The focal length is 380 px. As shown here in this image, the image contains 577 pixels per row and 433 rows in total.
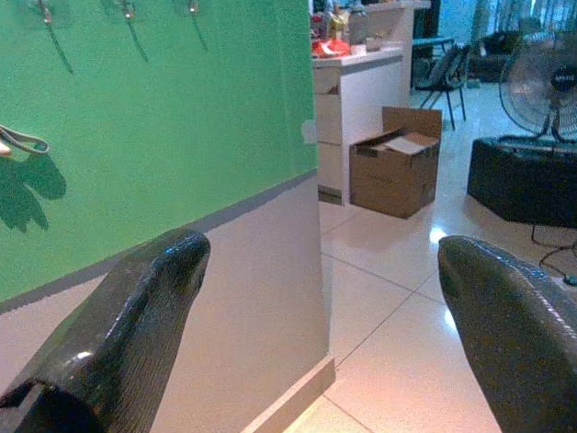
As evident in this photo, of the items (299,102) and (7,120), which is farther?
(299,102)

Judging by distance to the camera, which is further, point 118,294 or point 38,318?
point 38,318

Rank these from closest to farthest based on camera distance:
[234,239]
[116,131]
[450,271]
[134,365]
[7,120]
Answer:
[134,365]
[450,271]
[7,120]
[116,131]
[234,239]

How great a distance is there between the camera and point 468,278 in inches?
3.35

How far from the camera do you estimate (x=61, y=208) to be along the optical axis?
433 millimetres

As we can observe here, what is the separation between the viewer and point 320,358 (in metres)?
0.929

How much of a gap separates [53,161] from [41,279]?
140 millimetres

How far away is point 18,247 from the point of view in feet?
1.360

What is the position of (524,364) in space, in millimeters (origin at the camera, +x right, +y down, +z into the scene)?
(42, 26, 66)

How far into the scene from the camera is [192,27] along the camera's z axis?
48.6 centimetres

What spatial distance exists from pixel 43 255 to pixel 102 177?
0.364 ft

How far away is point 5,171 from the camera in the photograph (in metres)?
0.388

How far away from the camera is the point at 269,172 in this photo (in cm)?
64.9

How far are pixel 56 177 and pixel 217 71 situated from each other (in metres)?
0.251

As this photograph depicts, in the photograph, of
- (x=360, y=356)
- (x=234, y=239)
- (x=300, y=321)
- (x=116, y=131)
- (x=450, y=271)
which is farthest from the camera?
(x=360, y=356)

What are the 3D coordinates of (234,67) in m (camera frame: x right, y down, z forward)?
(-0.078, -0.217, 0.544)

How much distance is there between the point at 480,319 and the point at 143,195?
0.482 metres

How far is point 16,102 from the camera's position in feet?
1.249

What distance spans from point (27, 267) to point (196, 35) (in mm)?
352

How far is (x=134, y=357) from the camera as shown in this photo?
0.064m

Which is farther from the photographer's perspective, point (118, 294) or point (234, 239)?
point (234, 239)

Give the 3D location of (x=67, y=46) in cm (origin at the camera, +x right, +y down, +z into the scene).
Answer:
(-23.6, -18.2, 39.9)

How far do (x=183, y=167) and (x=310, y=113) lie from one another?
0.268 metres
